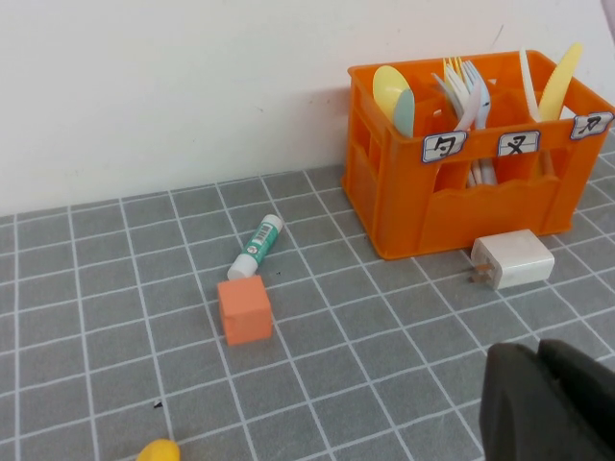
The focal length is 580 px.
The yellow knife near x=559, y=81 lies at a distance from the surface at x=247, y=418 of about 16 inches.
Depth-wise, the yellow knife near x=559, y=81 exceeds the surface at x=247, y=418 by 5 inches.
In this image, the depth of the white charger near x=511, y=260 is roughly 20 inches.
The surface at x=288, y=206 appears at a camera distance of 24 inches.
